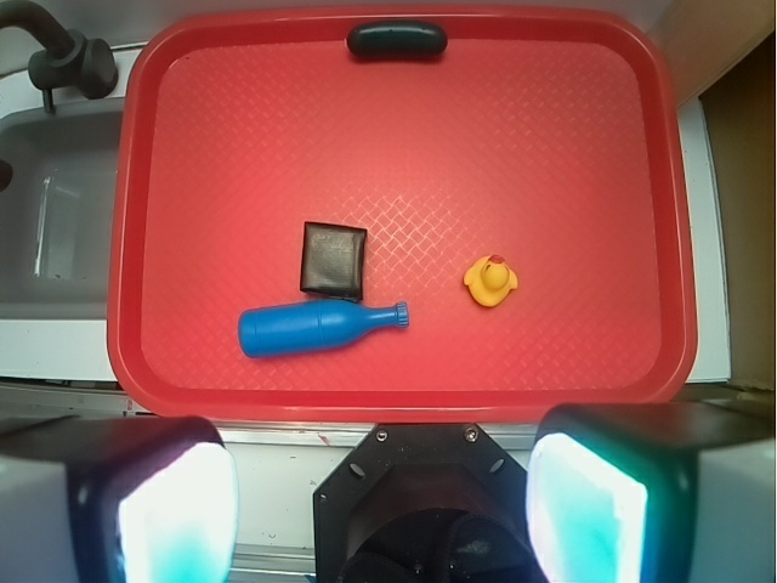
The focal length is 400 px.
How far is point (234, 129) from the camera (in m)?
0.31
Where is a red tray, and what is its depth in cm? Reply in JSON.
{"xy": [401, 400], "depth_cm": 27.2}
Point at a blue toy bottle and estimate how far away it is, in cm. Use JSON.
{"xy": [313, 326], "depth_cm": 26.2}
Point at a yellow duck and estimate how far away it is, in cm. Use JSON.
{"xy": [489, 281], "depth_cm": 26.7}
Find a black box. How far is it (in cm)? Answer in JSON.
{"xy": [334, 261], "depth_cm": 27.3}
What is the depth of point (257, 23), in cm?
30.4
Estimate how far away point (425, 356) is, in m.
0.28
